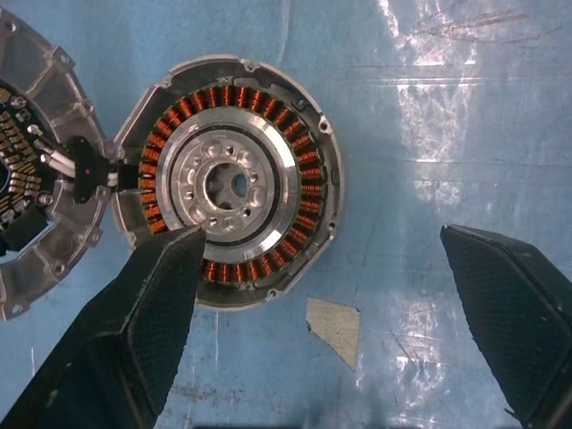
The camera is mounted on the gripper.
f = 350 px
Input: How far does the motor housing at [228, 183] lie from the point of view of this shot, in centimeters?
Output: 14.5 centimeters
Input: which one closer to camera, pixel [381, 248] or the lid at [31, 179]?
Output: the lid at [31, 179]
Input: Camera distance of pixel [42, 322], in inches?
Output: 8.0 inches
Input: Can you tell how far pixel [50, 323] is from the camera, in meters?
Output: 0.201 meters
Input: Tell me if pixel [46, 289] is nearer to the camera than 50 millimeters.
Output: no
